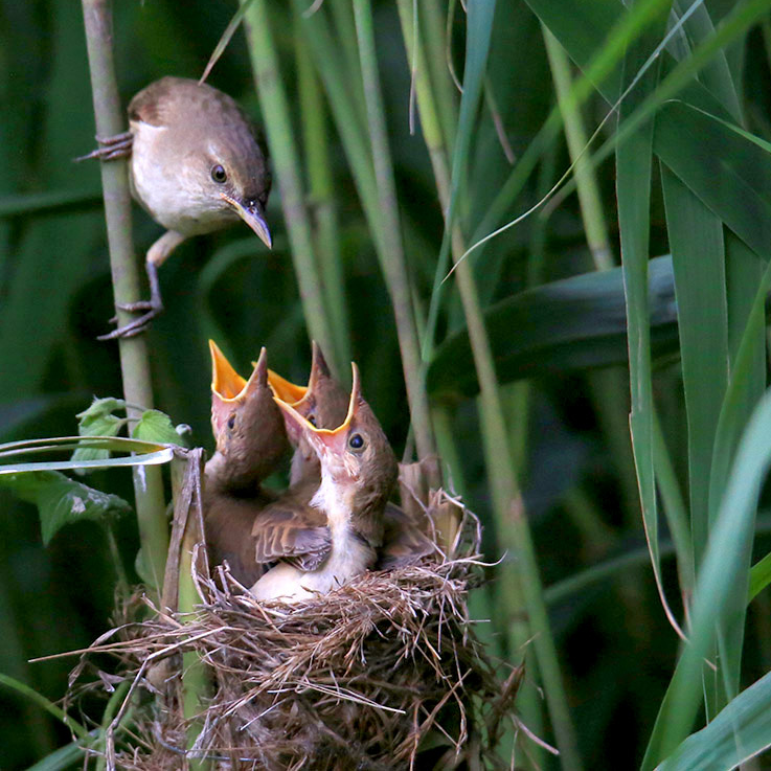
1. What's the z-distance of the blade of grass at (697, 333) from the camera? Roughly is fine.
60 centimetres
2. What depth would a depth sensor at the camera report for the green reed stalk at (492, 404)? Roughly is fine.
73 centimetres
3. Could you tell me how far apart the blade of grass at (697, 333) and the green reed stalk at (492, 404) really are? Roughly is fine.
15 centimetres
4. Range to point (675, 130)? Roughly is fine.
60 centimetres
